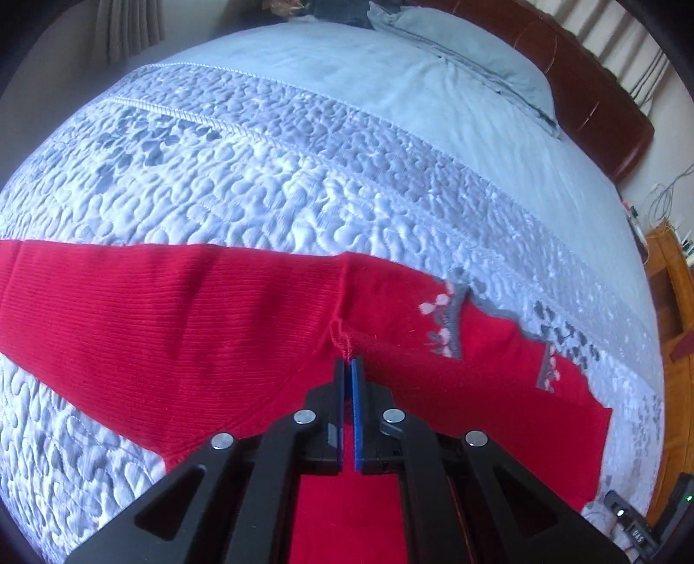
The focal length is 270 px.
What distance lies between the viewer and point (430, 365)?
17.2 cm

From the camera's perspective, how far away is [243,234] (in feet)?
0.634

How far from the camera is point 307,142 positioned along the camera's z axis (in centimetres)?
25.8

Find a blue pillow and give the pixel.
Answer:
[469, 52]

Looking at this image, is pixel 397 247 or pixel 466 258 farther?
pixel 466 258

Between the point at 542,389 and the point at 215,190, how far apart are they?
1.278 feet

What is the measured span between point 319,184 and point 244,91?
221 mm

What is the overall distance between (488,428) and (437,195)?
255 mm

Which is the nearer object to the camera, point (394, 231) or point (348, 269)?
point (348, 269)

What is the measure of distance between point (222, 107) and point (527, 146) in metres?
0.676

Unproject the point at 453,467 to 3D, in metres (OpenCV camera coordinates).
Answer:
(0.032, 0.051, 0.062)

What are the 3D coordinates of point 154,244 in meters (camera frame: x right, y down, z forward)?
(-0.144, -0.039, 0.160)

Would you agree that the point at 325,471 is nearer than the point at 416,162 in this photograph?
Yes

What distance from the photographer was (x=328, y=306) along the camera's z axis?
18.7 centimetres

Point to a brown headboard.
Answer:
(599,87)

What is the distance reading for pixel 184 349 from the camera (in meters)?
0.145

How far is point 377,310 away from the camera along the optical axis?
0.653ft

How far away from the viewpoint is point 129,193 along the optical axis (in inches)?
6.71

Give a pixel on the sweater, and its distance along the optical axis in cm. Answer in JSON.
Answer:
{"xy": [174, 313], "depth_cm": 14.8}

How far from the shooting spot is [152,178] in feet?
0.603

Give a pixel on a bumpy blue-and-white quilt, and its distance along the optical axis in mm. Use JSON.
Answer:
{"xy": [260, 182], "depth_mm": 217}
